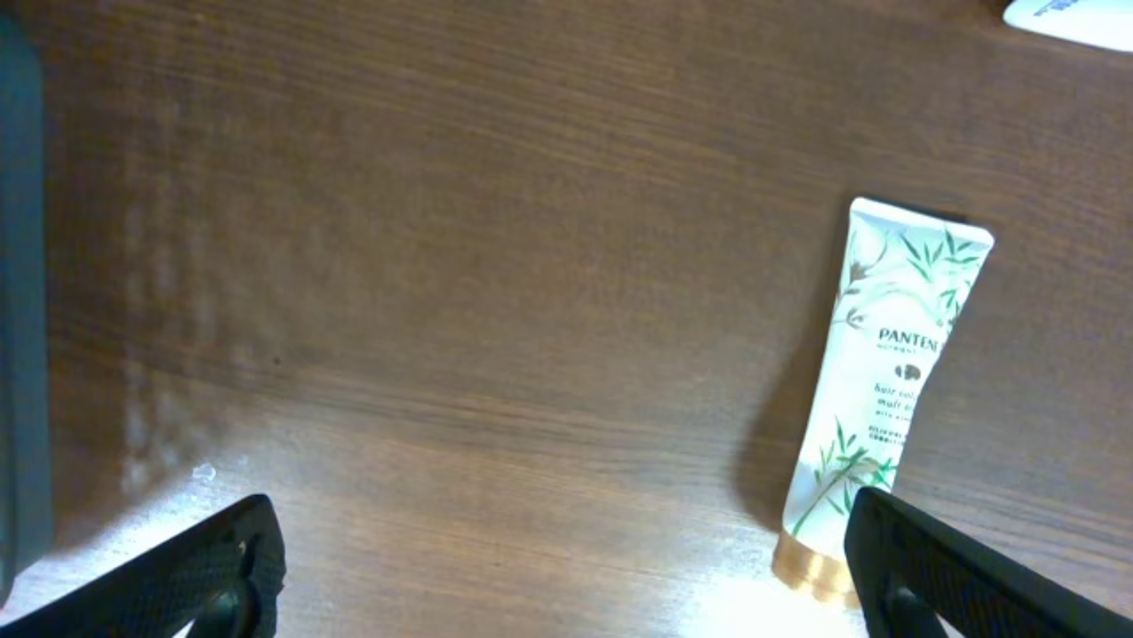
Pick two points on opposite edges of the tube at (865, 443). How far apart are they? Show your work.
Physical size ≈ 21.2 cm
Edge pixels: (825, 599), (924, 215)
Apparent size = √((924 − 825)² + (599 − 215)²) = 397 px
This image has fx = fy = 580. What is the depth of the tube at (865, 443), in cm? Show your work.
Depth = focal length × physical size / apparent size = 580 × 21.2 / 397 = 31.0 cm
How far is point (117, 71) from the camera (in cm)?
29.6
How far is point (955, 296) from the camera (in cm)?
29.6
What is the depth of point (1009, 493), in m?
0.348
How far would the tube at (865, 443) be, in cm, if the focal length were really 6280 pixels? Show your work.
Depth = focal length × physical size / apparent size = 6280 × 21.2 / 397 = 335.4 cm
